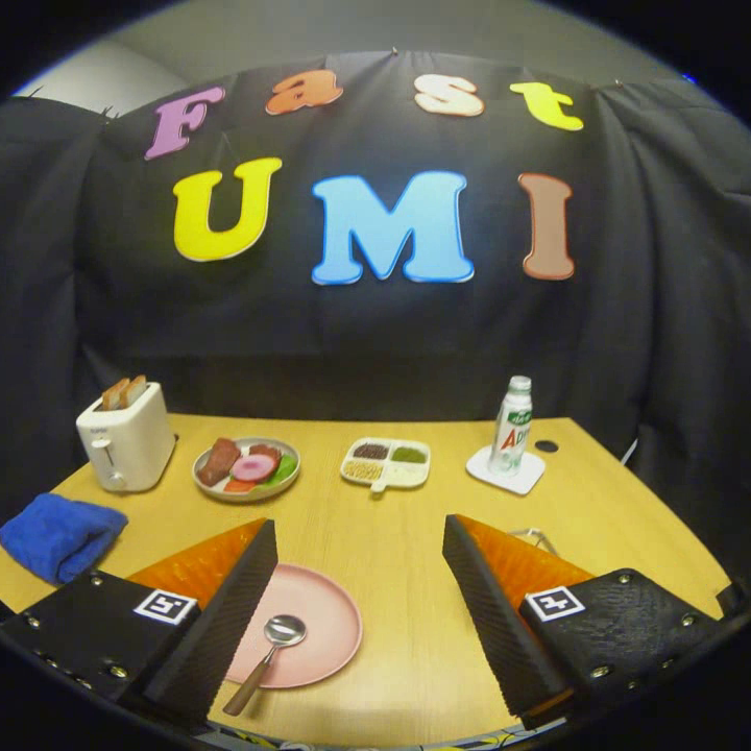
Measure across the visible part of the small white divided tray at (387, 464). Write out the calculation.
Real span ~ 16.0 cm
Edge pixels: (341, 465), (430, 465)
Span in pixels = 430 - 341 = 89 px
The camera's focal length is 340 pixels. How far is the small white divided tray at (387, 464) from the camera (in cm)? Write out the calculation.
Distance = focal length * real span / span in pixels = 340 * 16.0 / 89 = 61.1 cm
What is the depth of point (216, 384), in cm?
75.2
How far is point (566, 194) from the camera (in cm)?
55.8
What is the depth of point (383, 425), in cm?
77.5
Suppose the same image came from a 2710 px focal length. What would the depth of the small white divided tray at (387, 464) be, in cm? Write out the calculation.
Distance = focal length * real span / span in pixels = 2710 * 16.0 / 89 = 487.2 cm
